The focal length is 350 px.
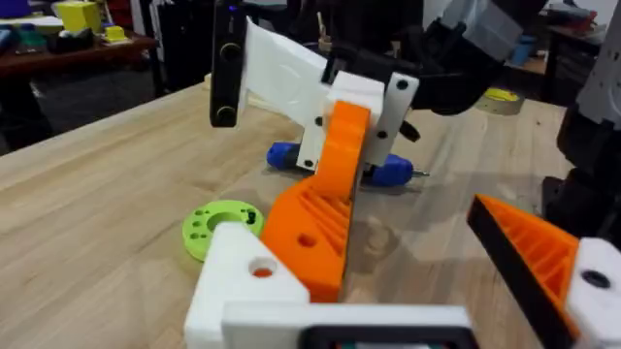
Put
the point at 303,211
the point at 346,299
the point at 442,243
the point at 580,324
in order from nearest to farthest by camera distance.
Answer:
the point at 580,324 → the point at 303,211 → the point at 346,299 → the point at 442,243

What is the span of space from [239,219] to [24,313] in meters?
0.20

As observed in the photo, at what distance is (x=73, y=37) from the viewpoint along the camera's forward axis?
4.122 ft

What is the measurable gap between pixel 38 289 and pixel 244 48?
29.1cm

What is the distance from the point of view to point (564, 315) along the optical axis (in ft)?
0.34

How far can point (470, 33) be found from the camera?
29.7cm

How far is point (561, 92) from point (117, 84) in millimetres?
2998

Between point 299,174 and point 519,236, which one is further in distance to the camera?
point 299,174

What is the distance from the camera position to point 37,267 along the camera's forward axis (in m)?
0.35

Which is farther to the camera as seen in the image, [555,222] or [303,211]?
[555,222]

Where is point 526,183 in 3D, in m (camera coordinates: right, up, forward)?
(0.328, -0.008, 0.529)

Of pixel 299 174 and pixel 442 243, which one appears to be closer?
pixel 442 243

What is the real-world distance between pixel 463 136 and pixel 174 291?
0.56 m

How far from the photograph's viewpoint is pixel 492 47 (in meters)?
0.30

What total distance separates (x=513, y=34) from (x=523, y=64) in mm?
1848

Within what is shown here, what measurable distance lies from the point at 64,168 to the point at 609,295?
0.58m

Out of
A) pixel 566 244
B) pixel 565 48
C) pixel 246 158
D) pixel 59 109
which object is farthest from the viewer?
pixel 59 109

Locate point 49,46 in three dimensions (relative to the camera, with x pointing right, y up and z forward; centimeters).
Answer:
(-91.7, 46.8, 125.1)

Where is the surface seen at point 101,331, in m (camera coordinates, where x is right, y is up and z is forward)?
(-0.173, -0.129, 0.297)

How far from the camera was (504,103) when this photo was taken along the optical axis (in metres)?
0.75

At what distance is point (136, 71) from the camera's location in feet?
10.51

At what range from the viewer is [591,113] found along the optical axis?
34.5cm

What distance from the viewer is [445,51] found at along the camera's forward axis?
1.009 ft
